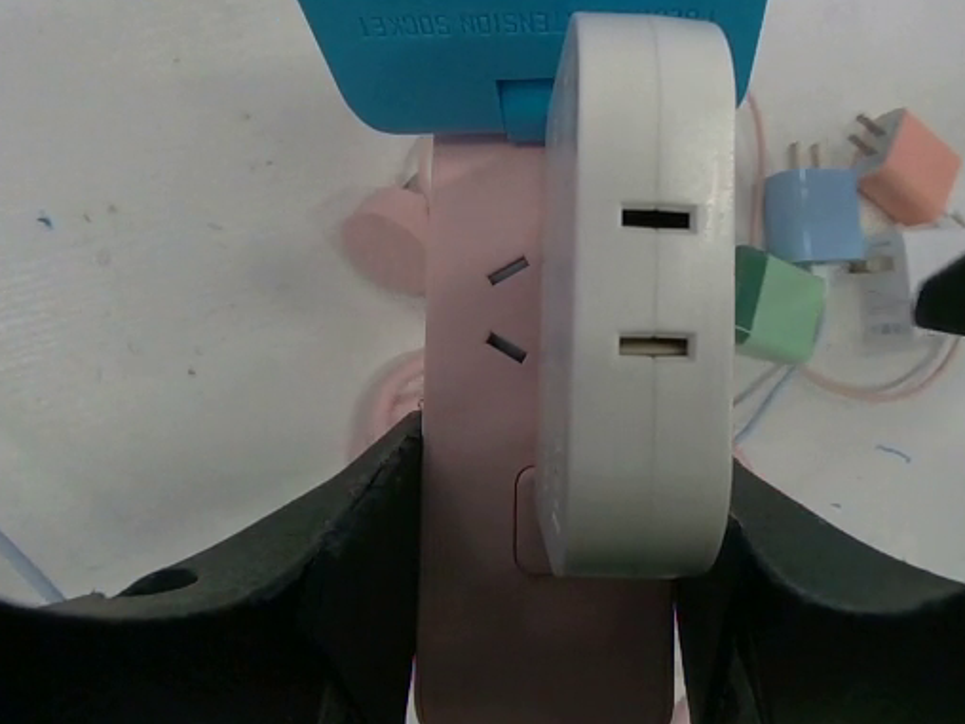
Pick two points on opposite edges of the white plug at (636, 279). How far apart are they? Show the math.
Physical span ≈ 5.6 cm
Endpoints: (632, 577), (641, 16)
Span in the image = √((641 - 632)² + (577 - 16)²) = 561 px
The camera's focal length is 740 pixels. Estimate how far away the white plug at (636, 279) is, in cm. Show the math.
Distance = focal length × physical span / span in the image = 740 × 5.6 / 561 = 7.4 cm
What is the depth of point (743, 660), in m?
0.074
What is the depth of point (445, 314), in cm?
12.4
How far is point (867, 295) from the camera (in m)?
0.372
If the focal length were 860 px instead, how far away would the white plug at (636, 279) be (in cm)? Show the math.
Distance = focal length × physical span / span in the image = 860 × 5.6 / 561 = 8.6 cm
